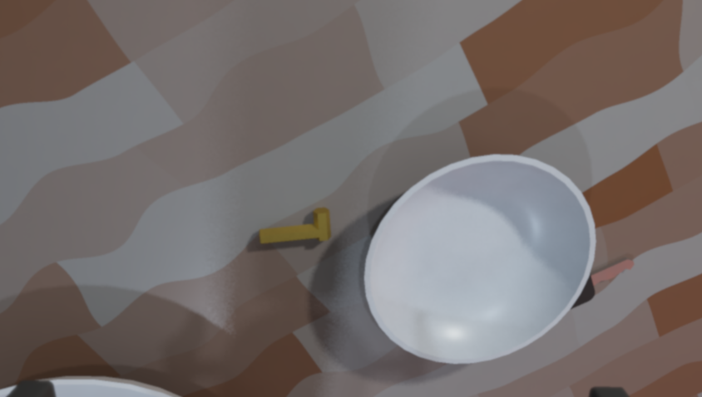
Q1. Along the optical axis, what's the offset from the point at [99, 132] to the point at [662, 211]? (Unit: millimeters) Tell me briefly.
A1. About 59 millimeters.

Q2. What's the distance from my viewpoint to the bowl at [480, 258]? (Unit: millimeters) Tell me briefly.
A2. About 280 millimeters from the camera.

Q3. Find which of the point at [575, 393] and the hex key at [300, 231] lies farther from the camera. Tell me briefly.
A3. The point at [575, 393], by depth.

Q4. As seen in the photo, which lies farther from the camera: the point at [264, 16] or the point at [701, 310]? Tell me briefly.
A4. Farther: the point at [701, 310]

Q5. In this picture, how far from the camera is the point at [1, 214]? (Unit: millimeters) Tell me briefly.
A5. Its depth is about 239 millimeters.

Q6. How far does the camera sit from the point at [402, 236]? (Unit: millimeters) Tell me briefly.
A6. I'd estimate 265 millimeters.

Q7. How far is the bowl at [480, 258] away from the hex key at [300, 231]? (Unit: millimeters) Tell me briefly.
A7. Straight line: 102 millimeters.

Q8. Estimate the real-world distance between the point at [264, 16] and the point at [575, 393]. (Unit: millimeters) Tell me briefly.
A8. I'd say 307 millimeters.

